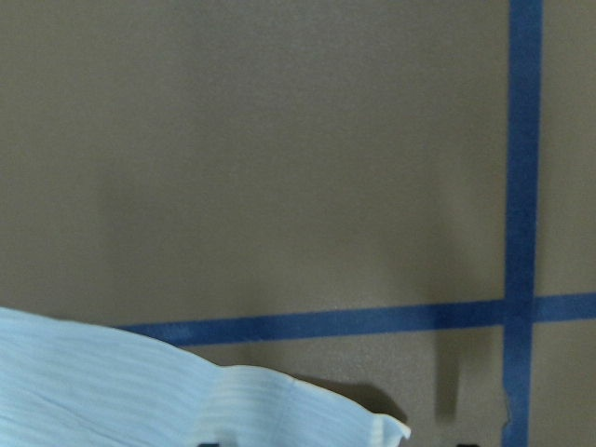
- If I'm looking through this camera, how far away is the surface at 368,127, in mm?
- Somewhere near 141 mm.
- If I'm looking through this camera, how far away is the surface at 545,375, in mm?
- Somewhere near 157 mm.
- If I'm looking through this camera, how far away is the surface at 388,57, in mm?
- Somewhere near 136 mm.
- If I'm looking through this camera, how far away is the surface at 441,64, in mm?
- Somewhere near 136 mm.
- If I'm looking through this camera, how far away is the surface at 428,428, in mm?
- Somewhere near 164 mm.
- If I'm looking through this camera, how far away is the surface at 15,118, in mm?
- Somewhere near 145 mm.
